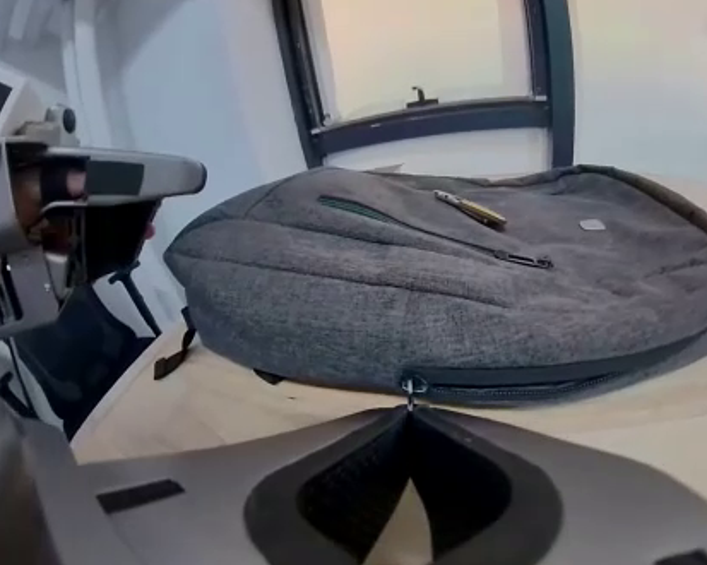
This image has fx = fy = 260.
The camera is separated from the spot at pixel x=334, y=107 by 899 mm.
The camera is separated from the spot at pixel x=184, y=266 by 182 mm.
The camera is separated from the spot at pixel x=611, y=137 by 503 mm.
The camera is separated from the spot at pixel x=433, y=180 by 317 mm.
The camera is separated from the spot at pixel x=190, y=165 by 154 mm.
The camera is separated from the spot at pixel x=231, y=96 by 687 mm.
